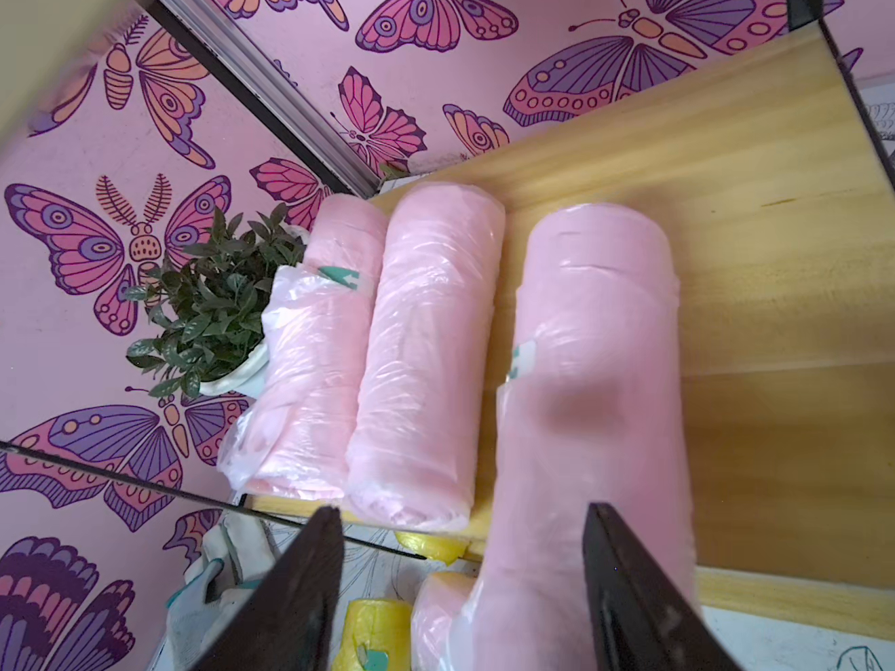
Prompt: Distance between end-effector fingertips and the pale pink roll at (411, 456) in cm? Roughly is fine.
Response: 5 cm

